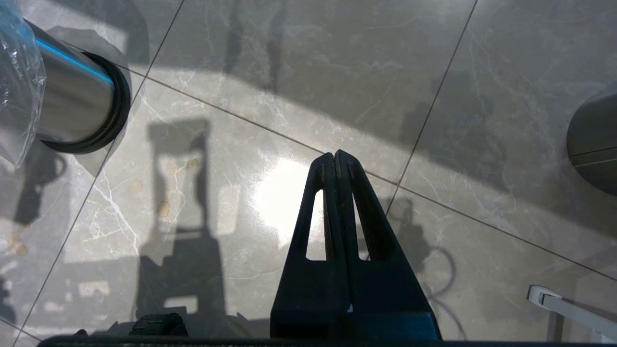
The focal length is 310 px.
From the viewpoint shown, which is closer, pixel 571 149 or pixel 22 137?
pixel 22 137

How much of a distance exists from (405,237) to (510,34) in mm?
480

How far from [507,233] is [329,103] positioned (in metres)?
0.442

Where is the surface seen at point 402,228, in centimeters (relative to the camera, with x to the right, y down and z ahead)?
(18.3, 10.3, 61.7)

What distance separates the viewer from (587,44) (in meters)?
0.630

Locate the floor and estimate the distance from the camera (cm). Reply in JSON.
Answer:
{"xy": [289, 72], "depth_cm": 66.1}

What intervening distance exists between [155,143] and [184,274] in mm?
287

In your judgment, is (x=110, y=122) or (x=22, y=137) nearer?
(x=22, y=137)

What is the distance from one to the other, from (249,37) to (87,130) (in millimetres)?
389

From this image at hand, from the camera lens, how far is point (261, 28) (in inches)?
26.43

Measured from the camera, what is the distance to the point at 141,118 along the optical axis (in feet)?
2.196

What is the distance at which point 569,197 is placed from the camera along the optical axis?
23.93 inches

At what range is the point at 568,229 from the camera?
60.3cm

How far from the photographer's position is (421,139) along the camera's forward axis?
631 millimetres

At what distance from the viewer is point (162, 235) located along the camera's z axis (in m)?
0.647

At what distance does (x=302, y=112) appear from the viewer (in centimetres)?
65.2

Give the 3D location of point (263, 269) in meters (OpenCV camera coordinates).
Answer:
(-0.097, 0.188, 0.629)
